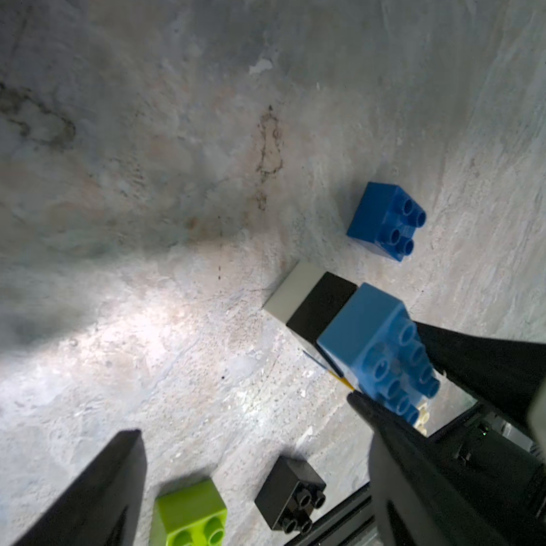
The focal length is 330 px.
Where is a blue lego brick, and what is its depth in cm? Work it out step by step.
Location: (390, 216)
Edges: (358, 207), (414, 231)
Size in pixels = sqrt((414 - 358)^2 + (231 - 207)^2) = 61 px
Real size: about 3.5 cm
Distance from the camera = focal length * real size / size in pixels = 330 * 3.5 / 61 = 18.9 cm
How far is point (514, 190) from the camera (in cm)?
28.9
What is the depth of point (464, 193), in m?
0.245
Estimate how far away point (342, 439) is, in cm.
23.9
